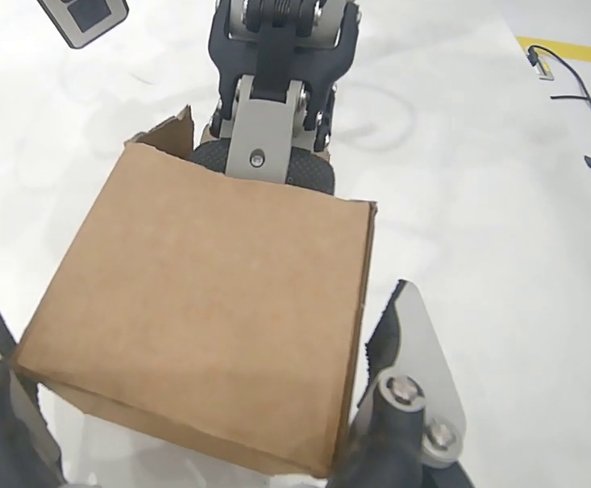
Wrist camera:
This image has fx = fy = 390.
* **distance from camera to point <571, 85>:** 148 cm
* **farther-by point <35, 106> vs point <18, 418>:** 16 cm
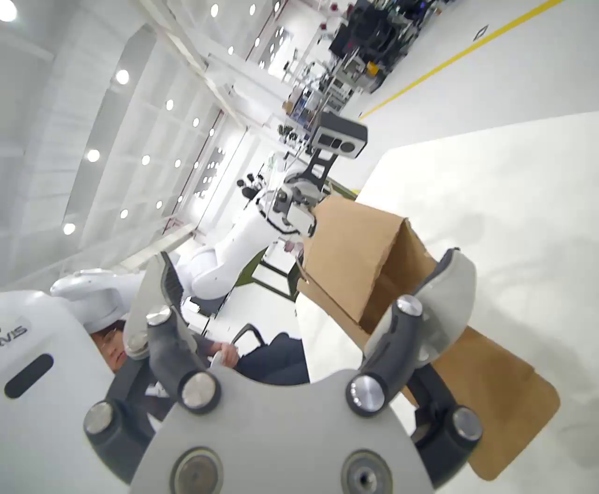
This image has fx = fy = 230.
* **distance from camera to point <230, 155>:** 663 cm
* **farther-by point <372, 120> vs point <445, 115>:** 163 cm
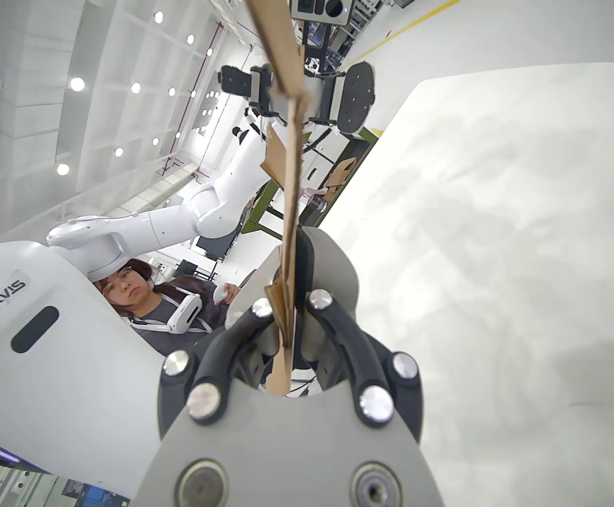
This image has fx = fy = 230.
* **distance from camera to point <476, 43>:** 136 cm
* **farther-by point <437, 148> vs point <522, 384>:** 23 cm
